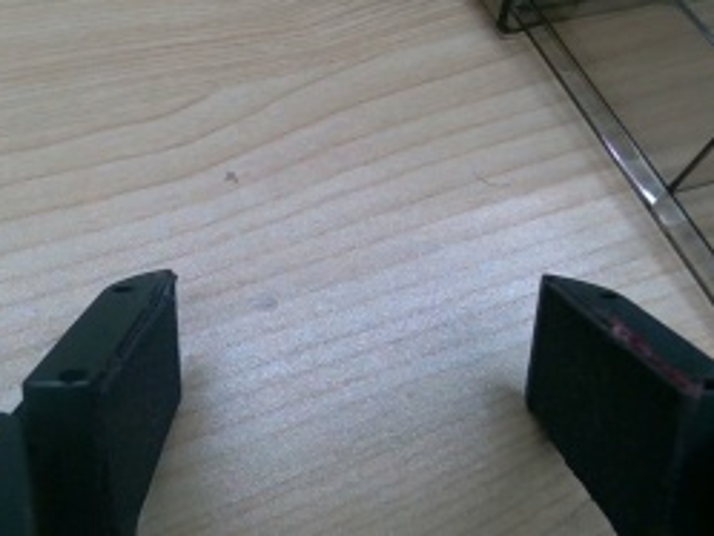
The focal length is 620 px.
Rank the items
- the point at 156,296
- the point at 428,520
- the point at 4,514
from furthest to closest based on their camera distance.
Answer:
the point at 428,520 > the point at 156,296 > the point at 4,514

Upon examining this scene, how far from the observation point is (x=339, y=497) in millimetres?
121

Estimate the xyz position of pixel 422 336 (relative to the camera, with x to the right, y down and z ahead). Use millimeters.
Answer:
(14, 15, 140)

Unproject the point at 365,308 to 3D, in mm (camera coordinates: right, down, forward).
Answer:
(2, 9, 142)

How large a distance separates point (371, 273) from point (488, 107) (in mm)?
63

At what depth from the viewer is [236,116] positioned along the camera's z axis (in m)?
0.164

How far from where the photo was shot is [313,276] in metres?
0.144

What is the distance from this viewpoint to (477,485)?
12.6cm

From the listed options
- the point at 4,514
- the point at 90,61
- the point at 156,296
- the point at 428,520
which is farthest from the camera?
the point at 90,61

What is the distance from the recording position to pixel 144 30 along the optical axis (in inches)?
6.90

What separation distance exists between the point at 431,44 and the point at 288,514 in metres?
0.136

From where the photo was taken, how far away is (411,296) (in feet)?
0.475

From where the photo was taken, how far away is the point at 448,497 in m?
0.124

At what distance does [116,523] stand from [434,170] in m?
0.120

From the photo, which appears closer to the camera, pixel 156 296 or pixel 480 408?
pixel 156 296

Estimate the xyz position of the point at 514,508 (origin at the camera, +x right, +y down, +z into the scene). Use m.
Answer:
(0.031, 0.047, 0.125)

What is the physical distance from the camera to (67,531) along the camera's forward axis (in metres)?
0.065

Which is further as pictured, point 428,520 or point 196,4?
point 196,4

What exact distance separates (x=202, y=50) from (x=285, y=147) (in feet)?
0.138

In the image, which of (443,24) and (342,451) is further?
(443,24)

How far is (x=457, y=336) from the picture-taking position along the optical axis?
0.464ft

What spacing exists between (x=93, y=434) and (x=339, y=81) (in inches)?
5.26

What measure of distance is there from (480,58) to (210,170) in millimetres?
86
